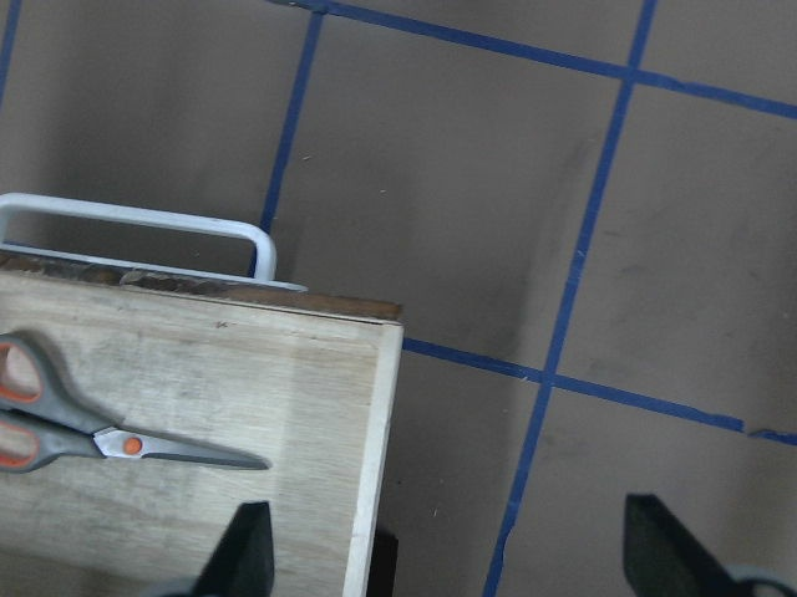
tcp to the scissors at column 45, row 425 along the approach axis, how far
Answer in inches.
About 7.0 inches.

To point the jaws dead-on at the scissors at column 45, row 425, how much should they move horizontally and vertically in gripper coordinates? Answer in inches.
Go 8.9 inches left and 1.4 inches down.

